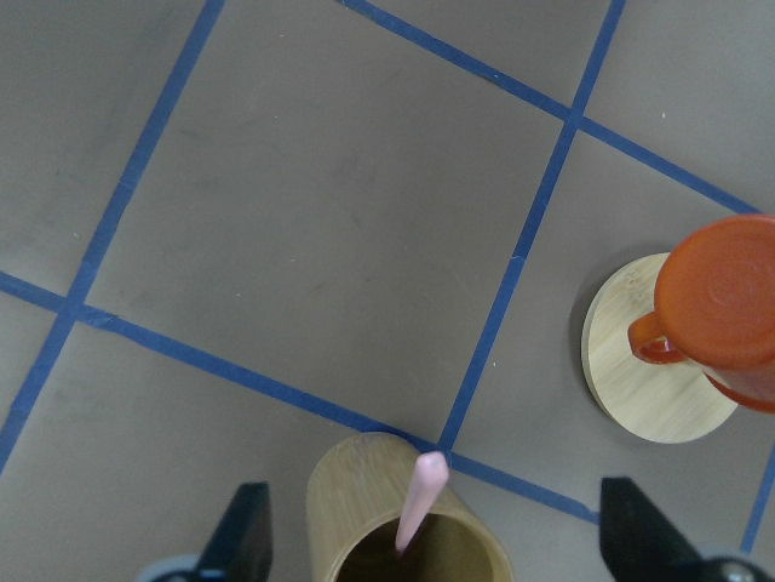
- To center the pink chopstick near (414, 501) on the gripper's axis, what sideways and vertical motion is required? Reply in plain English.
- Aligning the claw with the pink chopstick near (414, 501) in the gripper frame takes 0.5 cm left and 0.5 cm down.
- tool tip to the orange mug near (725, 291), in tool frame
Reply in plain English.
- In gripper coordinates, the offset from the fingertips to the orange mug near (725, 291) is 12.5 cm right, 5.2 cm up and 7.3 cm forward.
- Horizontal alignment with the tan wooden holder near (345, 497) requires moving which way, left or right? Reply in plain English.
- Relative to the gripper, the tan wooden holder near (345, 497) is on the left.
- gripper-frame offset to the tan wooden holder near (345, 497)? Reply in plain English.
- In the end effector's own frame, reaching the tan wooden holder near (345, 497) takes a move of 3.3 cm left, 4.7 cm down and 9.7 cm forward.
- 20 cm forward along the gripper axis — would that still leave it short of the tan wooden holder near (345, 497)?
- no
